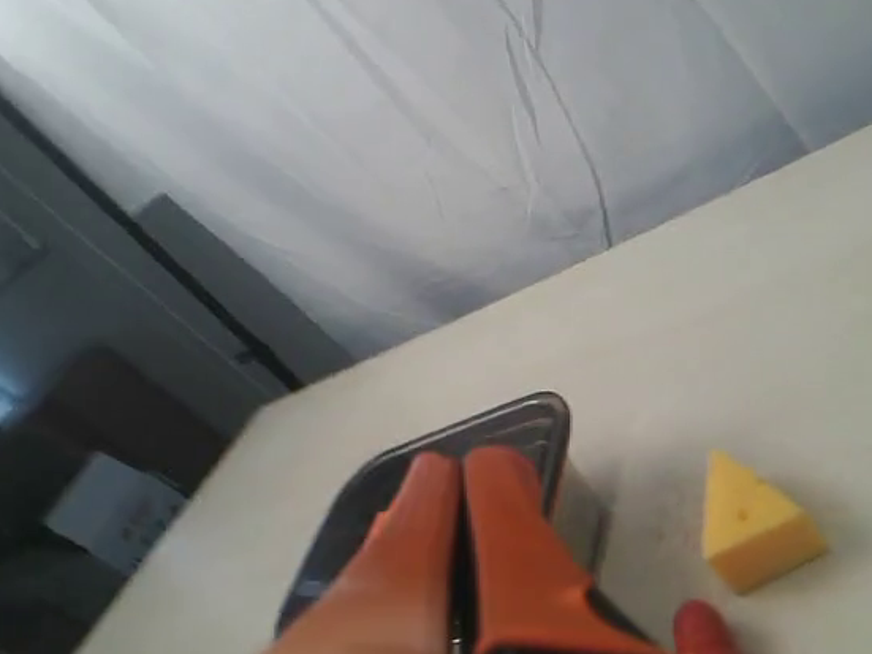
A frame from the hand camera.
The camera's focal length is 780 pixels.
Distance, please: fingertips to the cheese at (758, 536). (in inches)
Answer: The distance from the fingertips to the cheese at (758, 536) is 11.5 in.
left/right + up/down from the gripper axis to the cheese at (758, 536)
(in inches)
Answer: To center the cheese at (758, 536) on the tool axis, the gripper moves 5.4 in right and 6.3 in down.
